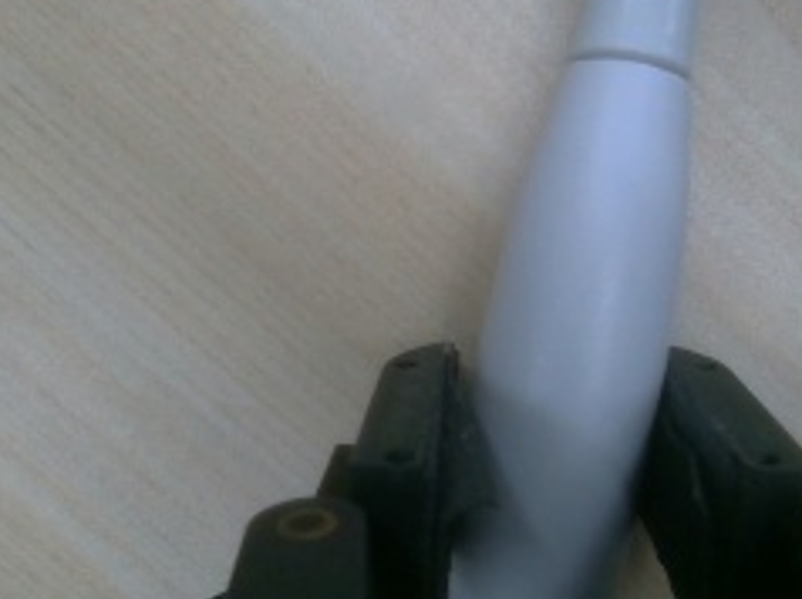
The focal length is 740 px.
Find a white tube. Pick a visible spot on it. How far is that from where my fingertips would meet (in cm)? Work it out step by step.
Where the fingertips would meet: pixel (538, 395), depth ≈ 11.2 cm
White tube: pixel (588, 277), depth ≈ 8.2 cm
Ahead = object depth - fingertip depth = 8.2 - 11.2 = -3.0 cm
Right of the fingertips ≈ 0.3 cm
Down from the fingertips ≈ -1.5 cm
Straight-line distance = sqrt(ahead^2 + right^2 + down^2) = sqrt((-3.0)^2 + 0.3^2 + (-1.5)^2) = 3.4 cm
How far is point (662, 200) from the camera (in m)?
0.084
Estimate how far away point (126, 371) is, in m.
0.118
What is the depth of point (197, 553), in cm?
12.1
